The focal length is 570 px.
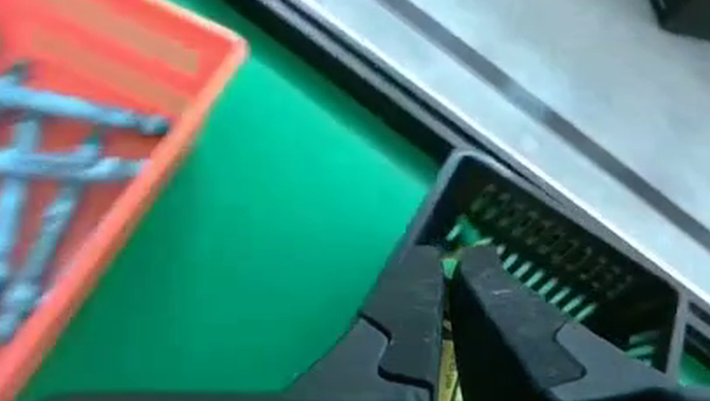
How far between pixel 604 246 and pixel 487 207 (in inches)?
2.02

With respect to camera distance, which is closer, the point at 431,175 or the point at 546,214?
the point at 546,214

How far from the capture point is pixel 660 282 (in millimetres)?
222

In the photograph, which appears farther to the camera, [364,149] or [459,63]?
[459,63]

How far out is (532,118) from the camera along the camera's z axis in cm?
156.8

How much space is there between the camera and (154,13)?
0.223 metres

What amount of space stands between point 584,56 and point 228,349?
5.991 feet

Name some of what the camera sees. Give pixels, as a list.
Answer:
- yellow-green crayon (446, 382)

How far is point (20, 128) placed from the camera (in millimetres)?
231

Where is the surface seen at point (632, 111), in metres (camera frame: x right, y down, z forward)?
(0.870, -0.280, 1.706)

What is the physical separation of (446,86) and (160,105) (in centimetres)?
135.6

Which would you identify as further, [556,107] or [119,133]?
[556,107]

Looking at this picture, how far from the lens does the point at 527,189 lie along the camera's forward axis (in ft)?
0.763

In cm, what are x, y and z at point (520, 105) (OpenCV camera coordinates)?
(47.3, -26.9, 158.1)

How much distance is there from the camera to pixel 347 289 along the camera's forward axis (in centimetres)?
24.4

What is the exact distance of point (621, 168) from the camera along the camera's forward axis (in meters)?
1.558

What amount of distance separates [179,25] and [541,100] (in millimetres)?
1538

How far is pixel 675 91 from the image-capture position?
182.2cm
